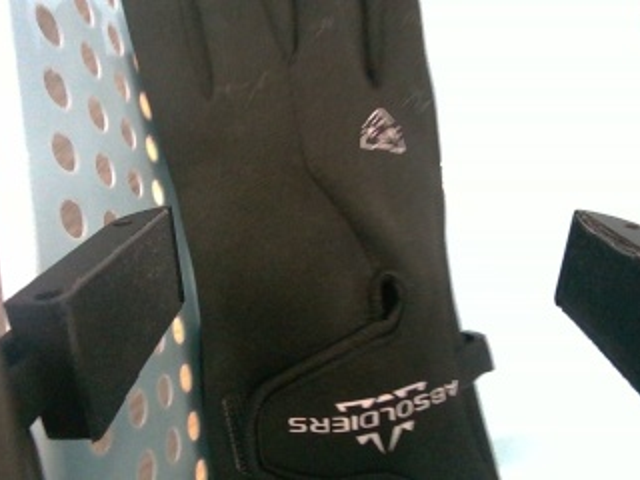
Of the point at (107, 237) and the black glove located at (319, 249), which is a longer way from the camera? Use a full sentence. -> Of the pair the point at (107, 237) and the black glove located at (319, 249), the one farther out is the black glove located at (319, 249).
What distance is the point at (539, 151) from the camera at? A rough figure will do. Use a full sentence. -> The distance between the lens and the point at (539, 151) is 164 mm.
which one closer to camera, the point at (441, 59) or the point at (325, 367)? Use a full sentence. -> In the comparison between the point at (441, 59) and the point at (325, 367), the closer to the camera is the point at (325, 367).
